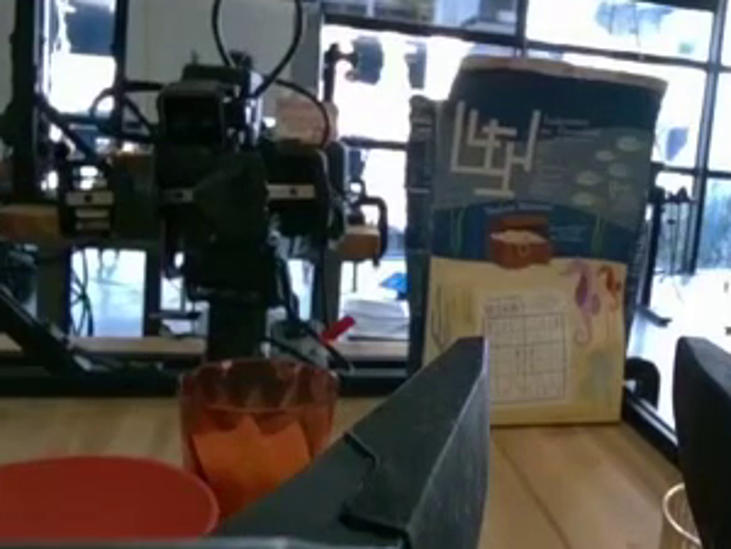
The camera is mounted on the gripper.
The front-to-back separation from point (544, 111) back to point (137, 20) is 289.4 centimeters.
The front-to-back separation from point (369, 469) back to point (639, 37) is 434.7 centimeters.
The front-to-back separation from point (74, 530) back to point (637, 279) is 25.4 centimeters.
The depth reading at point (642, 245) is 71.3 centimeters.
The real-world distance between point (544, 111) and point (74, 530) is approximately 46.7 centimeters.
